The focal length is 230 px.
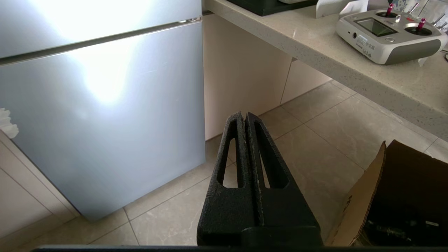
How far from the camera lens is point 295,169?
1315mm

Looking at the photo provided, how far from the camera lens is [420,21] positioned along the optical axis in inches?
18.55
